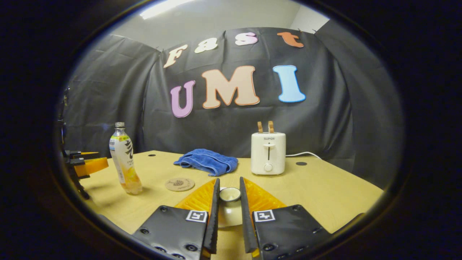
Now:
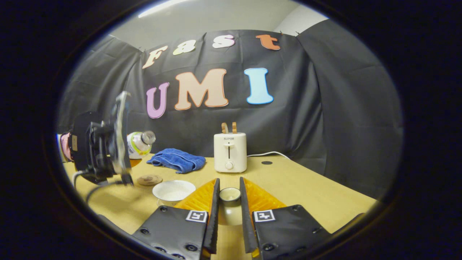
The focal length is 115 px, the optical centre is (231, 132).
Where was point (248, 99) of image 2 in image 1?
[280, 97]
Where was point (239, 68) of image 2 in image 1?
[267, 65]
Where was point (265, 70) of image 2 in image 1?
[293, 67]
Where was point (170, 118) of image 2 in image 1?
[198, 117]
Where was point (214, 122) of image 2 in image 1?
[246, 121]
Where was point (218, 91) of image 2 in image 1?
[249, 89]
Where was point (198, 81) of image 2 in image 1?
[226, 79]
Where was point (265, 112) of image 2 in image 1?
[298, 110]
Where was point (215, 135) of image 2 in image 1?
[253, 135]
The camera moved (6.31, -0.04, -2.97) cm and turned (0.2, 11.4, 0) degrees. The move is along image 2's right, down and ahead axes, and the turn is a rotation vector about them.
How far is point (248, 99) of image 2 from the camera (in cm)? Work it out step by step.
Same point in image 1: (280, 97)
Lens distortion: too large to triangulate
Estimated depth ≈ 73.7 cm
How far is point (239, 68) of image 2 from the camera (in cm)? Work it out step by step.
Same point in image 1: (267, 65)
Lens distortion: too large to triangulate
Estimated depth ≈ 72.4 cm
